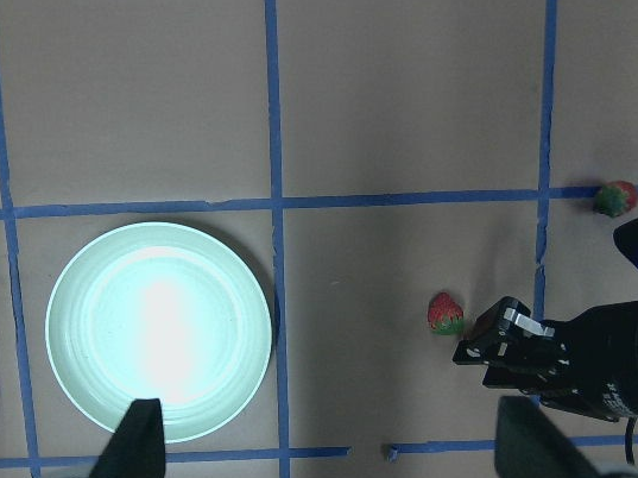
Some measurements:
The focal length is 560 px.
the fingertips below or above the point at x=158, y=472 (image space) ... above
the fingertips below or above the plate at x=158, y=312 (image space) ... below
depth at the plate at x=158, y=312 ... 0.498 m
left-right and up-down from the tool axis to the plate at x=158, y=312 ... left by 0.136 m / down by 0.059 m
